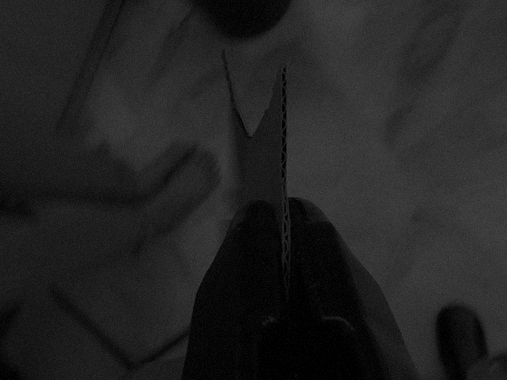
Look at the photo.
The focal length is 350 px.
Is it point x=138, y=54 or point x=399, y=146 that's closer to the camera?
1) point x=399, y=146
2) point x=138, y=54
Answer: 1
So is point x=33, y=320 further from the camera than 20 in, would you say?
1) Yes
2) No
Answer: 1
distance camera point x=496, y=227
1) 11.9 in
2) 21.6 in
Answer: 2
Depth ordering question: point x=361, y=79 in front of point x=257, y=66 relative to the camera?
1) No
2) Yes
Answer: 2
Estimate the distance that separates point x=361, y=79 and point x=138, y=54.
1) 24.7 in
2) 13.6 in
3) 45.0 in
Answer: 1
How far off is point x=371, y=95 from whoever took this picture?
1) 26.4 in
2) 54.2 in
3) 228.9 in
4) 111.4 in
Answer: 1
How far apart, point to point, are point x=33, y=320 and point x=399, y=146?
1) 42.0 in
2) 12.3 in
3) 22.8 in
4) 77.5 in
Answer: 1
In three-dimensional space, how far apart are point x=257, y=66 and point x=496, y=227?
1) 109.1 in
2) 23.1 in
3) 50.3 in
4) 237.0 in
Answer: 2
